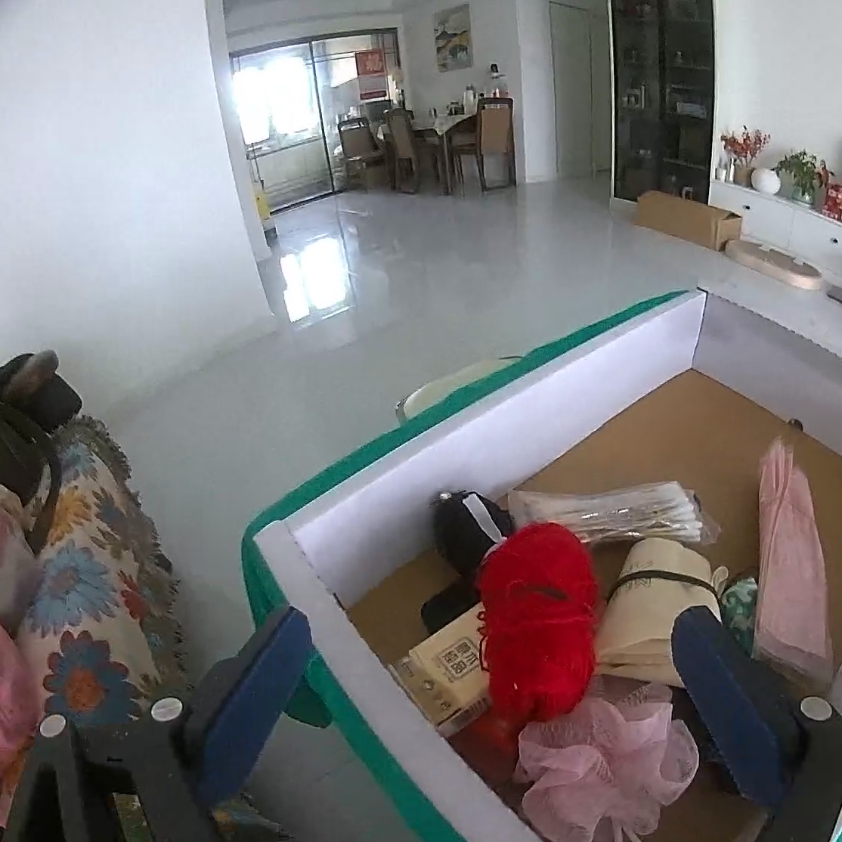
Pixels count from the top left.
- If this photo were printed across a two-page spread, which page would the cream roll be on, left or right?
- right
- If only the left half of the picture were blacked out, would the cream roll be mostly blacked out too?
- no
